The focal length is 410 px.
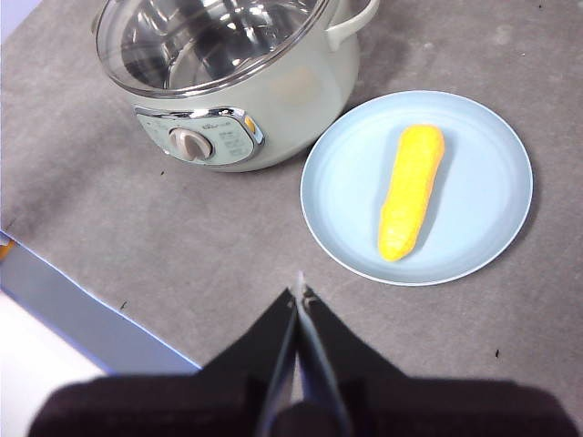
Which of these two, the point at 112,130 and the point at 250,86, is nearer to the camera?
the point at 250,86

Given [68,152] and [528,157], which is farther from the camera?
[68,152]

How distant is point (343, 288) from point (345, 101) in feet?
0.626

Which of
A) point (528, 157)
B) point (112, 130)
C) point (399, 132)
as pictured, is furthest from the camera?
point (112, 130)

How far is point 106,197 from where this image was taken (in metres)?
0.489

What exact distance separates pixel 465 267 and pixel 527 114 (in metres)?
0.170

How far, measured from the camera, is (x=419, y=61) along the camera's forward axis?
0.452m

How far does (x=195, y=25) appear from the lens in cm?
44.8

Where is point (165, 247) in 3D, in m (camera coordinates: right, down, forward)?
(-0.141, 0.032, 0.436)

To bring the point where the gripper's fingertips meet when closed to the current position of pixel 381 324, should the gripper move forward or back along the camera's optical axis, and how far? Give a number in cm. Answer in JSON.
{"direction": "forward", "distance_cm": 21.0}

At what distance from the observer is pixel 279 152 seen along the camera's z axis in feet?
1.286

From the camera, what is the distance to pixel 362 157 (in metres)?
0.413

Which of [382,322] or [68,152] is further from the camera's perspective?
[68,152]

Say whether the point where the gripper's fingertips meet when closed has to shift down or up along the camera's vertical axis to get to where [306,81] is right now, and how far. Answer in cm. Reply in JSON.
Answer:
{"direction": "up", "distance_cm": 14.2}

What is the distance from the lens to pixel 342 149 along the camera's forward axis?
0.417 m

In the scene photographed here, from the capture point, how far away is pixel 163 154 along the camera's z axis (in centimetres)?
49.5

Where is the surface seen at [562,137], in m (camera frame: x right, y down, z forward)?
(0.238, -0.072, 0.372)

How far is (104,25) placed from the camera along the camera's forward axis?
0.387 m

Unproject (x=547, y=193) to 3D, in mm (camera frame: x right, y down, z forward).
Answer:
(213, -20, 354)

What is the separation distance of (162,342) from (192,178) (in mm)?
180

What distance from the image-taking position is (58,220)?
0.493 m

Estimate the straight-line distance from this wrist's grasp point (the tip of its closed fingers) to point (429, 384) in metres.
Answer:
0.079

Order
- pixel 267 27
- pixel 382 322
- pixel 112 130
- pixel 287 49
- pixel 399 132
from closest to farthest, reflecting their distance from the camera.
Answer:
pixel 287 49, pixel 382 322, pixel 399 132, pixel 267 27, pixel 112 130

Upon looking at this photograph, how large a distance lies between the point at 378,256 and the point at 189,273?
188 millimetres

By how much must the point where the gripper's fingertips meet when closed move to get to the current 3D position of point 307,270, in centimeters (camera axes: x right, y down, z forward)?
(0.8, 2.4, 24.8)

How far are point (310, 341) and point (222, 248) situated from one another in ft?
1.070

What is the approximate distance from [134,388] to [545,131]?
0.420 metres
